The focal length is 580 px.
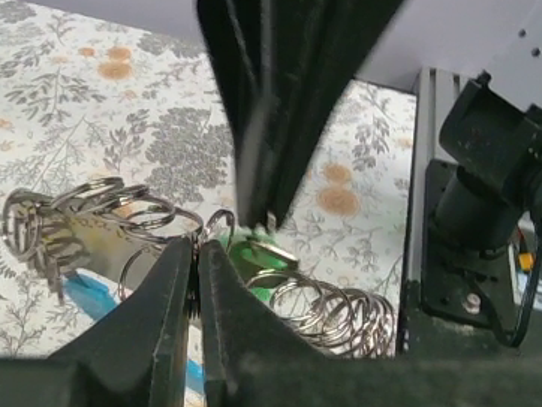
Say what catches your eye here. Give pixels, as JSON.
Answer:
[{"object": "small green key tag", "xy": [252, 255]}, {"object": "keyring", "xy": [26, 228]}]

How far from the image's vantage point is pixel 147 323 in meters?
0.090

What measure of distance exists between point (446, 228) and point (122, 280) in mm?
394

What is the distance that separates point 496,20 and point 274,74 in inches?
26.45

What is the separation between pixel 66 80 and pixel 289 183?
54.1 centimetres

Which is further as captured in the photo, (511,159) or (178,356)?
(511,159)

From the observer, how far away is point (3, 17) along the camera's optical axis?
2.337 feet

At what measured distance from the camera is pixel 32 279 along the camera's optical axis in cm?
42.4

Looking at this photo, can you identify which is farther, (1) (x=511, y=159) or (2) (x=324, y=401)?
(1) (x=511, y=159)

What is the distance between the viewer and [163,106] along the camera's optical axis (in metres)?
0.619

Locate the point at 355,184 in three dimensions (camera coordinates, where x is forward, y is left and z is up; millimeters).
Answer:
(575, -80, 18)

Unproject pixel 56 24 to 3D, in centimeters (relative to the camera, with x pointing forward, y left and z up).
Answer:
(71.6, 27.7, 23.1)

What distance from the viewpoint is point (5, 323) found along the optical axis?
0.392 m

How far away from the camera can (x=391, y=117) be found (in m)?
0.676

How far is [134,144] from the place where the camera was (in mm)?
564

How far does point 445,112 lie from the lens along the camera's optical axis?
0.701m

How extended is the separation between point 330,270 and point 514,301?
0.478ft

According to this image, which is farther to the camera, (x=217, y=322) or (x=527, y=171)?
(x=527, y=171)
